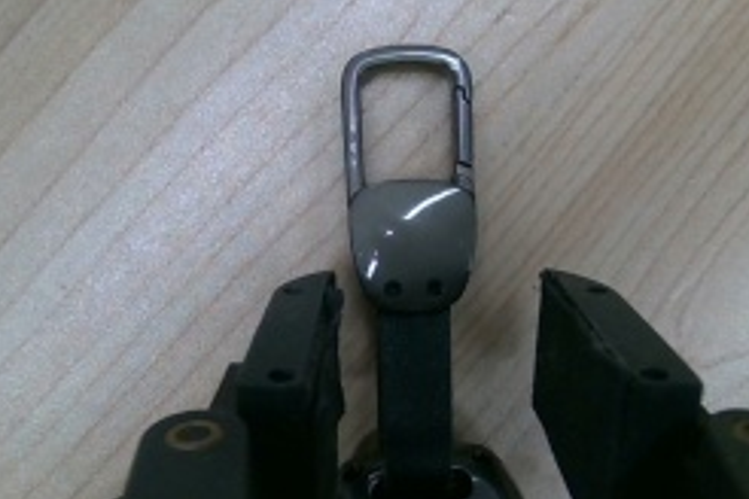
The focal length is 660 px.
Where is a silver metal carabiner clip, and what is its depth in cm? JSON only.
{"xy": [412, 232], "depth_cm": 8.8}
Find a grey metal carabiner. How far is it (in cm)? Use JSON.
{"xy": [430, 56], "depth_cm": 10.5}
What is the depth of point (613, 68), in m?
0.112
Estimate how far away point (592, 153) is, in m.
0.114
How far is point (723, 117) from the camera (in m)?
0.113
